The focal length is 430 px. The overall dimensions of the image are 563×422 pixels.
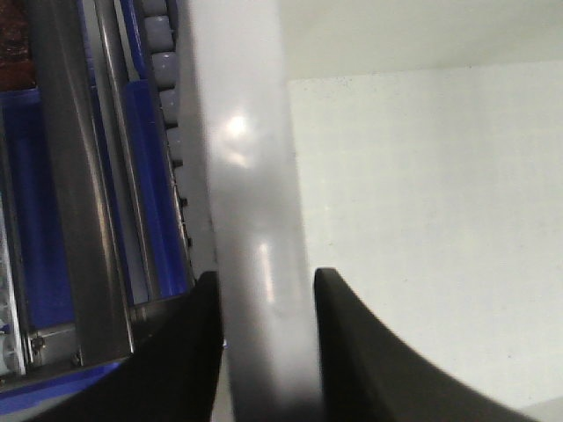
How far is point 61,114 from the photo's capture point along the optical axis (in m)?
0.351

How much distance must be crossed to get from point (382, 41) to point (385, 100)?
0.062m

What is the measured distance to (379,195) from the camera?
0.303 m

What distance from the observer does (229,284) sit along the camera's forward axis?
0.077 meters

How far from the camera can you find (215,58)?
0.077 m

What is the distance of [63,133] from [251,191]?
320mm

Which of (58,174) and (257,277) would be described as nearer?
(257,277)

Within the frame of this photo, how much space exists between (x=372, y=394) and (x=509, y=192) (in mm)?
306

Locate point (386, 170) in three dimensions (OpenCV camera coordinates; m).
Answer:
(0.082, -0.015, 0.305)

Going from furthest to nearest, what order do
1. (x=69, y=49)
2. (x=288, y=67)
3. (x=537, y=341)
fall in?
(x=69, y=49), (x=537, y=341), (x=288, y=67)

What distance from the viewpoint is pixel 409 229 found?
305 mm

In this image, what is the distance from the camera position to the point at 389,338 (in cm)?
8.3

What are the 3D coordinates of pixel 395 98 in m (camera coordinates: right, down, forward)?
(0.088, -0.067, 0.307)

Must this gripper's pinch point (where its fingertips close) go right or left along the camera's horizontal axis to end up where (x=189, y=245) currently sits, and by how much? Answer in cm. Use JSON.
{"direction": "left", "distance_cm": 7.0}

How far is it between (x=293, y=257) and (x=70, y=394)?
12.40 inches

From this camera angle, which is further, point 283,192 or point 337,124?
point 337,124

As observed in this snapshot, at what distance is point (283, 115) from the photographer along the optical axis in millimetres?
78

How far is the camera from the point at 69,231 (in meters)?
0.331

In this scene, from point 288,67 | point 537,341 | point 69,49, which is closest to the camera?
point 288,67

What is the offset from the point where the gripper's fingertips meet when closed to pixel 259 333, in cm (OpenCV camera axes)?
(-0.2, -0.5, -4.3)

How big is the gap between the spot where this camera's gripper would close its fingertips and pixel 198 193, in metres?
0.196

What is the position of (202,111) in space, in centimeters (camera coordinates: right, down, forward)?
(-1.2, -1.4, 7.6)

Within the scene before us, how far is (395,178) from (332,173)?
0.156ft

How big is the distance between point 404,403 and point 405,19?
0.676ft

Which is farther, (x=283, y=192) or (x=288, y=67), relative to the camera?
(x=288, y=67)

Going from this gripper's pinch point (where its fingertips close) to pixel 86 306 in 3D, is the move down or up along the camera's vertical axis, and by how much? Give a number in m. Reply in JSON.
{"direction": "down", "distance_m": 0.055}

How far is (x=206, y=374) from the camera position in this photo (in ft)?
0.285
